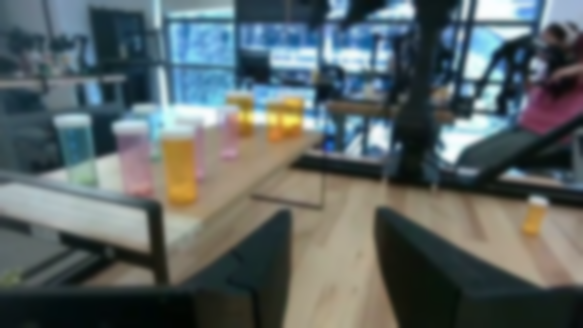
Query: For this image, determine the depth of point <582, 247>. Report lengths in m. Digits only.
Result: 0.5
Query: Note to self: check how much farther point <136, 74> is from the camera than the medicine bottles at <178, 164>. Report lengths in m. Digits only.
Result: 3.6
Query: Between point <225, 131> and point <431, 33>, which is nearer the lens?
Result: point <225, 131>
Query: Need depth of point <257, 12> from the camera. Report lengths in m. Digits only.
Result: 4.4
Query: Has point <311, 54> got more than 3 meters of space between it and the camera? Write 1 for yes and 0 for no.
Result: 1
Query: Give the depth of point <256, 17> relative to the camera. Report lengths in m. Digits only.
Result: 4.4
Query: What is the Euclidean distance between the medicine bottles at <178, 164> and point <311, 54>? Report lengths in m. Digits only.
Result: 4.1
